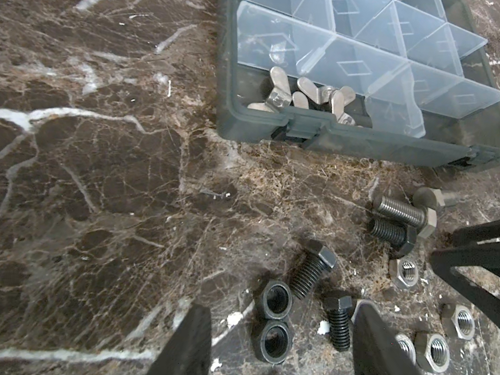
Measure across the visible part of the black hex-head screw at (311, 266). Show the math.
Physical size ≈ 3.4 cm
Edges: (293, 293), (326, 247)
Apparent size = √((326 - 293)² + (293 - 247)²) = 57 px
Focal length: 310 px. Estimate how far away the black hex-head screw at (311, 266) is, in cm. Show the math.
Depth = focal length × physical size / apparent size = 310 × 3.4 / 57 = 18.5 cm
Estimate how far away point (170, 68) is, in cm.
22.0
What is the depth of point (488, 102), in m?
0.325
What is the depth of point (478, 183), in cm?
34.2
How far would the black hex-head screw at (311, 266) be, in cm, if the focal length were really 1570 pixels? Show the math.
Depth = focal length × physical size / apparent size = 1570 × 3.4 / 57 = 93.6 cm
